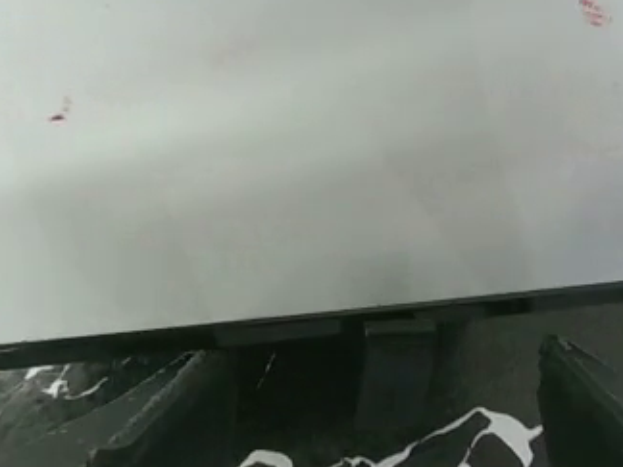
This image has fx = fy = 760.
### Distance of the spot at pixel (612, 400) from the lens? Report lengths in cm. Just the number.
10.3

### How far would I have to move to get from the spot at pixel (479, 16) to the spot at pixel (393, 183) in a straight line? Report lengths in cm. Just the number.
3.4

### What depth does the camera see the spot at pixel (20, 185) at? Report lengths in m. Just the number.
0.134

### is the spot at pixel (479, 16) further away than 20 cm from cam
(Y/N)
N

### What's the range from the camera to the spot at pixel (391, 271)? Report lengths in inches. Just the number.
5.9

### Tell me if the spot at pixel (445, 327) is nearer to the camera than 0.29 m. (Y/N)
Y

